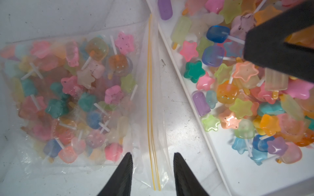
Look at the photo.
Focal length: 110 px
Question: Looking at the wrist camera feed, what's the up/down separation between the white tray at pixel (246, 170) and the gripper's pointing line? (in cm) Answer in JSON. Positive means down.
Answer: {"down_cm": 6.1}

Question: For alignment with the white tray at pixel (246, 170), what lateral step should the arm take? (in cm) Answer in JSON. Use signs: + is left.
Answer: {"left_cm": -12.2}

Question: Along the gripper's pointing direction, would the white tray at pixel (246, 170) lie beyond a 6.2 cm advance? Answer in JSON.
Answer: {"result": false}

